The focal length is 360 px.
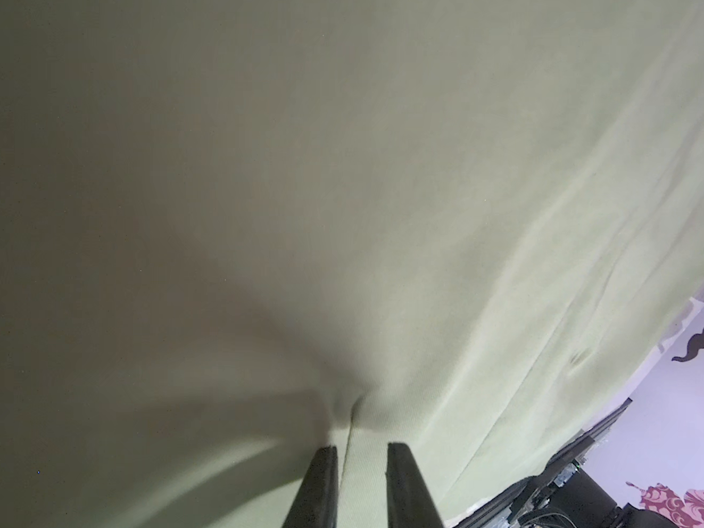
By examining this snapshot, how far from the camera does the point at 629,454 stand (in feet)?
2.17

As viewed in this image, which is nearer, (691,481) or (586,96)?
(586,96)

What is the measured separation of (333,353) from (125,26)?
6.3 centimetres

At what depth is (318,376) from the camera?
0.08 metres

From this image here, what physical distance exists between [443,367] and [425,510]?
1.80 inches

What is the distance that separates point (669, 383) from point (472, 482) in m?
0.62

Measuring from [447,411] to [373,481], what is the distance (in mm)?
35

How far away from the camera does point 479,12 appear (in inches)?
1.88

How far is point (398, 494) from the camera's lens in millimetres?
73

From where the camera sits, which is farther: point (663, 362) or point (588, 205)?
point (663, 362)

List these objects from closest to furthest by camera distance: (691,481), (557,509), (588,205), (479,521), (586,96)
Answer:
(586,96)
(588,205)
(479,521)
(557,509)
(691,481)

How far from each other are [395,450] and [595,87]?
3.33 inches

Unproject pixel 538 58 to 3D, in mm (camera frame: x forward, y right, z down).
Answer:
(56, 30, -31)

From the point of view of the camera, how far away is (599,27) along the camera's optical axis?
0.06m

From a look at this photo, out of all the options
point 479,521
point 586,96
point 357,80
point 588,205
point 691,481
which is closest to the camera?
point 357,80

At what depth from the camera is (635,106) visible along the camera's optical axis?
0.08 metres

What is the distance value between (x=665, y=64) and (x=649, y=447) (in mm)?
820

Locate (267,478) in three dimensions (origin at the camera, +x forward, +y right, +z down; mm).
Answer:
(90, -21, 51)

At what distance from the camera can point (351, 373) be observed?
0.09 meters

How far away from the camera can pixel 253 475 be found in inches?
3.41

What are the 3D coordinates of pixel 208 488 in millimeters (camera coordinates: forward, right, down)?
(80, -32, 47)

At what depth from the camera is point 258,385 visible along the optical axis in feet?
0.24

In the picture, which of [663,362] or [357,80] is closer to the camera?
[357,80]
